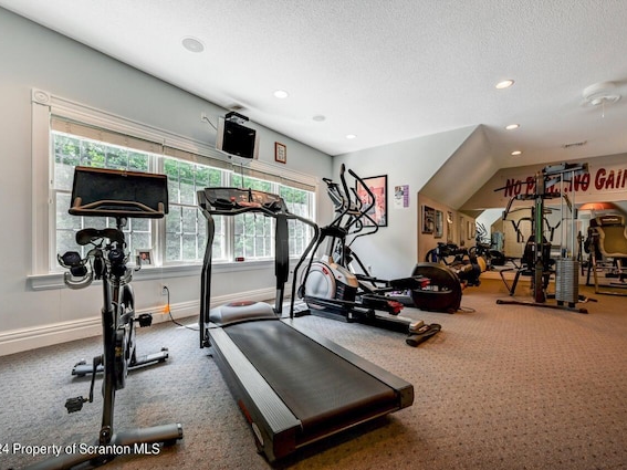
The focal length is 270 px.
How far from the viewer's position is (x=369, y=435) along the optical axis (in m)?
1.35

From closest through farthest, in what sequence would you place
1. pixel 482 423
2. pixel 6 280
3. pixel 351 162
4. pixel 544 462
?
pixel 544 462, pixel 482 423, pixel 6 280, pixel 351 162

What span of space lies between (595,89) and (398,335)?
3.64 metres

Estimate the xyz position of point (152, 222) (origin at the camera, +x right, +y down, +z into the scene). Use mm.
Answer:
(-1816, -136, 3152)

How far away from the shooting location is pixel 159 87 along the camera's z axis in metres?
3.28

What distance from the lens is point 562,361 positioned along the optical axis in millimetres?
2111

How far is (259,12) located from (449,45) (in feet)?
5.68

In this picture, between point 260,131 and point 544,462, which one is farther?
point 260,131

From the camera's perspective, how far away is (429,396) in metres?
1.67

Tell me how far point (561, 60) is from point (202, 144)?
4.08 meters

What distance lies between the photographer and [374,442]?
1295 mm

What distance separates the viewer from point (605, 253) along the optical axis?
511cm

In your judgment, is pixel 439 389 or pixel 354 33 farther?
pixel 354 33

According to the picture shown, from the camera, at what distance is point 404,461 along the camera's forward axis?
118 centimetres

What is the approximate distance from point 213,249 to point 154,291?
0.91m

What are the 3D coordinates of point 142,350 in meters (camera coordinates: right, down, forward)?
(-1.49, 1.01, 2.44)

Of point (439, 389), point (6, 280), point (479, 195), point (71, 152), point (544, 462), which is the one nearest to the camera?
point (544, 462)

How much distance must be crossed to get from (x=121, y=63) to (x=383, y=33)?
2719 mm

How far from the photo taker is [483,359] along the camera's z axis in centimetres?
216

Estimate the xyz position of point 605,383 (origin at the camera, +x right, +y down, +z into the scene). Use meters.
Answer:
(1.96, 1.00, 1.77)

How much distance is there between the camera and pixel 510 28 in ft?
7.46

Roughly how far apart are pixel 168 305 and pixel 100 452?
7.32 ft

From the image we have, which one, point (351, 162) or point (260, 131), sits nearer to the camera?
point (260, 131)
